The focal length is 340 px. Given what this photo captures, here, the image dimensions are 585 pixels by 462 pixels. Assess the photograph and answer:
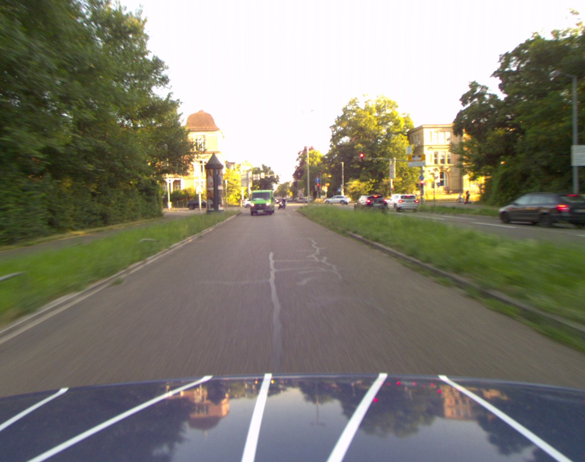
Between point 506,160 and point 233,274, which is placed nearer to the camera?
point 233,274

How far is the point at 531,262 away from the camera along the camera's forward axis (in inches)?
260

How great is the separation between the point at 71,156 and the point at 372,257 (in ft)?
42.8

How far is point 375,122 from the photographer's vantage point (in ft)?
243

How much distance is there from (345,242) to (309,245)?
4.72ft

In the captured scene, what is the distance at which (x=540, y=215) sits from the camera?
15.7 meters

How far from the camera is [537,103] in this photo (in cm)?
2265

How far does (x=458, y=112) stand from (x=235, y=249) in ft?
80.1

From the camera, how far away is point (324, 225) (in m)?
18.5

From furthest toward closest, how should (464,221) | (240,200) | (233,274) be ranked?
(240,200) → (464,221) → (233,274)

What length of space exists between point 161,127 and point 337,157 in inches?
2268

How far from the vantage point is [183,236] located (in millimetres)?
12717

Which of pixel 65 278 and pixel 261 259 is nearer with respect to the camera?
pixel 65 278

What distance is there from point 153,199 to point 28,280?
66.0ft

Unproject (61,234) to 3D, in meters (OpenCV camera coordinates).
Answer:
(-9.87, 0.15, 13.84)

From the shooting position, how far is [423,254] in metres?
8.29

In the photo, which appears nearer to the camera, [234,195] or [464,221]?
[464,221]

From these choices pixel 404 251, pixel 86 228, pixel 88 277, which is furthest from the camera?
pixel 86 228

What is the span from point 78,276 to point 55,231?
953 cm

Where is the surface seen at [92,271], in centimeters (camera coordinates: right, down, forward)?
(-388, 77, 635)

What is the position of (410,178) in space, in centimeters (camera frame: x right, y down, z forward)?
(2247, -1022, 6689)

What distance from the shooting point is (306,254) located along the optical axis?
9948 mm

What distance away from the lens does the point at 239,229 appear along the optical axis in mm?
18228
